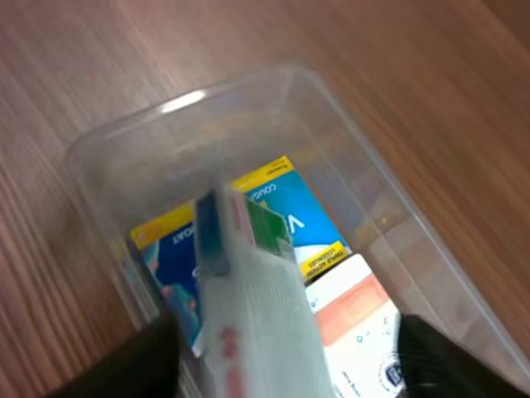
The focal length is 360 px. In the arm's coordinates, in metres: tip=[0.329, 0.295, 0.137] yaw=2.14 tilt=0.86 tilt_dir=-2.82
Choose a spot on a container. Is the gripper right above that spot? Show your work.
Container: pixel (145, 164)
Where the gripper would land: (234, 339)
Gap right in the picture ~ -0.072 m
Gap up in the picture ~ 0.115 m
Picture right, in the arm's axes = (cos(yaw), sin(yaw)) = (cos(2.14), sin(2.14)) = (-0.539, 0.842)
Picture up, in the arm's axes = (-sin(yaw), cos(yaw)) = (-0.842, -0.539)
Move = gap right * picture right + gap up * picture up = -0.072 * (-0.539, 0.842) + 0.115 * (-0.842, -0.539) = (-0.058, -0.123) m
Goal = tip + move = (0.329, 0.295) + (-0.058, -0.123) = (0.271, 0.172) m
Distance to move = sqrt((-0.058)**2 + (-0.123)**2) = 0.136 m
Lined up (within 0.02 m)? 0.136 >= 0.02, so no
